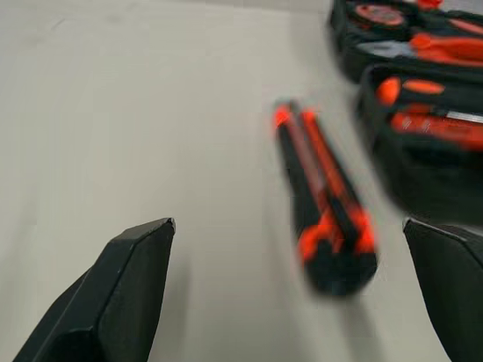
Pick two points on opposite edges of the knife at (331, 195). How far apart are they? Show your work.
Actual size ≈ 3.3 cm
Edge pixels: (293, 203), (355, 191)
Apparent size = √((355 - 293)² + (203 - 191)²) = 63 px
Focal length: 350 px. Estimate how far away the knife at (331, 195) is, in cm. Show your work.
Depth = focal length · actual size / apparent size = 350 · 3.3 / 63 = 18.3 cm
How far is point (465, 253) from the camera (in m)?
0.07
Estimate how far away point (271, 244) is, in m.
0.17
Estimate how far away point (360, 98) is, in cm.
25.1
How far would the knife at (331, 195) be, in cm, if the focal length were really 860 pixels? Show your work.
Depth = focal length · actual size / apparent size = 860 · 3.3 / 63 = 45.0 cm
